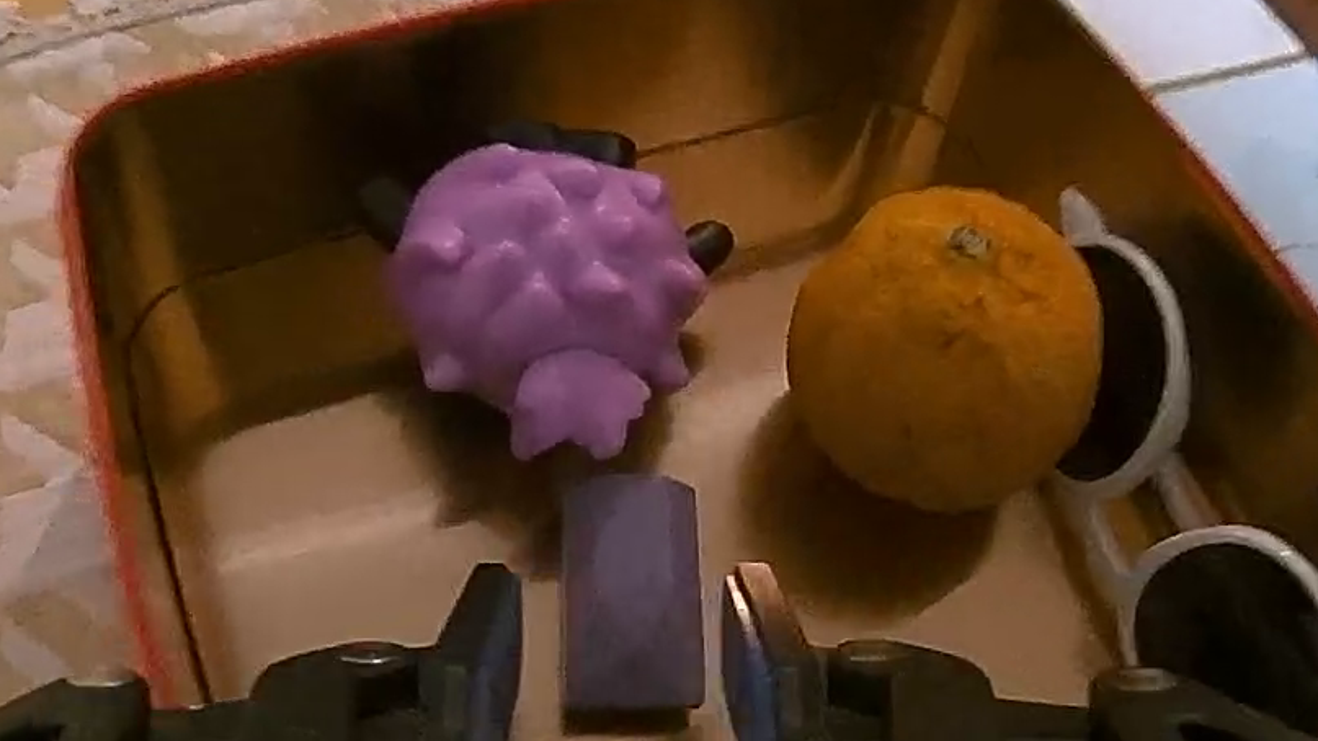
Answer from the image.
Q: Trimming the image upward from its lower edge, which of the purple toy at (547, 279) or the purple block at (629, 529) is the first to be trimmed off?
A: the purple block
Q: In a coordinate system for this image where y increases upward, would the purple block at (629, 529) get a lower y value than the purple toy?
A: yes
